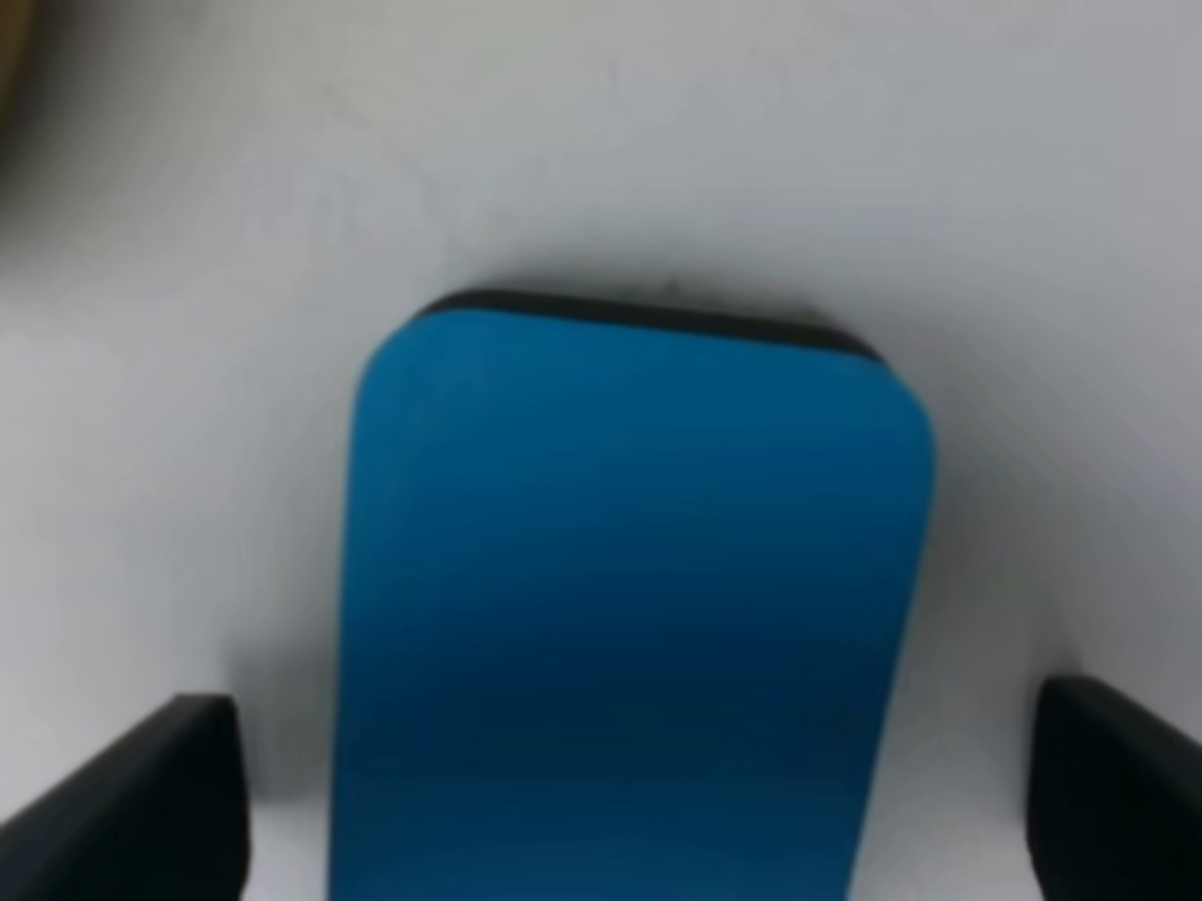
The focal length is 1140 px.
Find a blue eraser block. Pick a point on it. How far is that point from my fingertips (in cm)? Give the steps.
Where the fingertips would meet: pixel (629, 739), depth ≈ 12.0 cm
Blue eraser block: pixel (620, 601), depth ≈ 11.6 cm
Forward = object depth - fingertip depth = 11.6 - 12.0 = -0.4 cm
Right of the fingertips ≈ -0.1 cm
Down from the fingertips ≈ -1.5 cm
Total distance = √(forward² + right² + down²) = √((-0.4)² + (-0.1)² + (-1.5)²) = 1.6 cm
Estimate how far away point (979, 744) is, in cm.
13.8
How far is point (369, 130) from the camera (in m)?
0.12
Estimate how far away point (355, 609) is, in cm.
11.7
